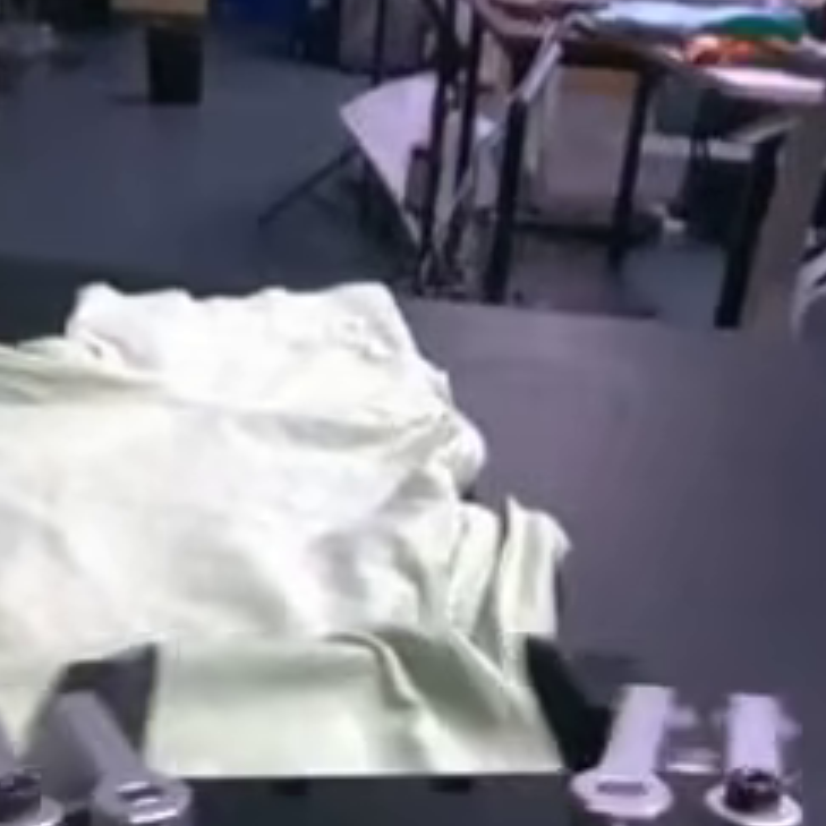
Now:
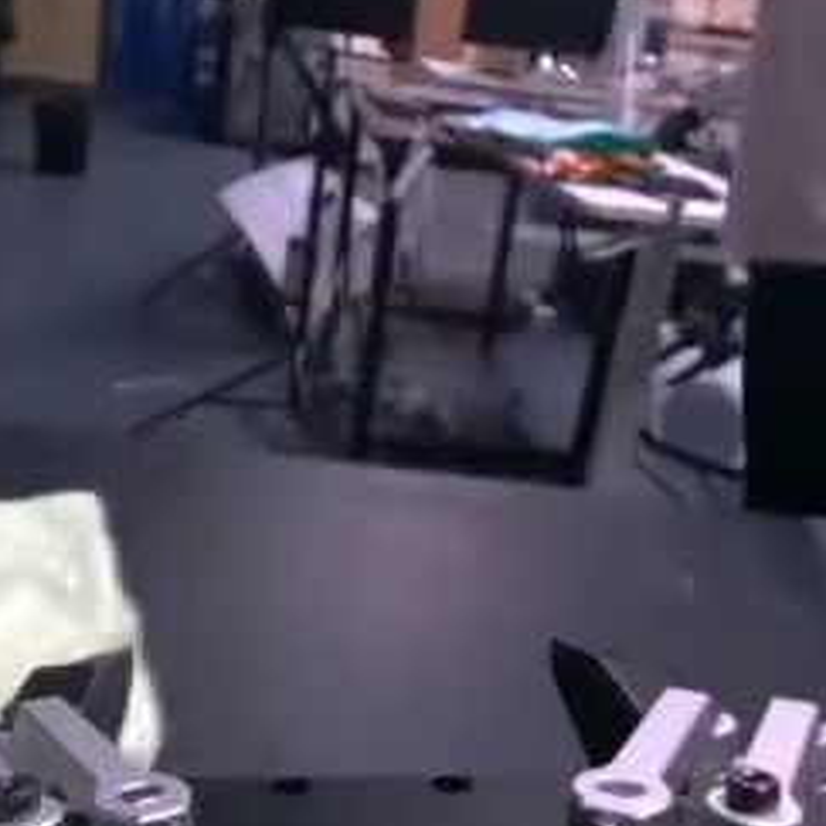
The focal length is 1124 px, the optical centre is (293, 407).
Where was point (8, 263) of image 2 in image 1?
[129, 190]
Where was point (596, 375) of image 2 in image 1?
[737, 271]
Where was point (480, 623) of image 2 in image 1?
[671, 446]
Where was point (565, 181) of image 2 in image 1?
[709, 66]
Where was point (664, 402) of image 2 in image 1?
[805, 311]
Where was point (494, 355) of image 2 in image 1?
[622, 270]
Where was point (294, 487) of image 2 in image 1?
[463, 328]
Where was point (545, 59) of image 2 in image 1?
out of view
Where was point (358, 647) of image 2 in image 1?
[546, 465]
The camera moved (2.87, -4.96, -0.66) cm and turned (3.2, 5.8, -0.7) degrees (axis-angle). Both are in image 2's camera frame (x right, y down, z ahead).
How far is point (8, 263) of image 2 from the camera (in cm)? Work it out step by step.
In image 1: (129, 190)
Lens distortion: small
With the camera's turn undone = (129, 190) rotated by (-3.2, -5.8, 0.7) degrees = (15, 248)
Disparity in y = 248 - 263 = -15 px
Pixels from centre = 248 - 407 = -159 px
Depth = (focal length × move down - pixels from centre × move ahead) / disparity = (1124 × (-4.96) - (-159) × (-0.66)) / (-15) = (-5575.04 - 104.94) / (-15) = -5679.98 / (-15) = 378.7 cm
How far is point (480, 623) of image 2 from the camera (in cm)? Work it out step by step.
In image 1: (671, 446)
Lens distortion: small
With the camera's turn undone = (671, 446) rotated by (-3.2, -5.8, 0.7) degrees = (548, 511)
Disparity in y = 511 - 623 = -112 px
Pixels from centre = 511 - 407 = 104 px
Depth = (focal length × move down - pixels from centre × move ahead) / disparity = (1124 × (-4.96) - 104 × (-0.66)) / (-112) = (-5575.04 - (-68.64)) / (-112) = -5506.4 / (-112) = 49.2 cm
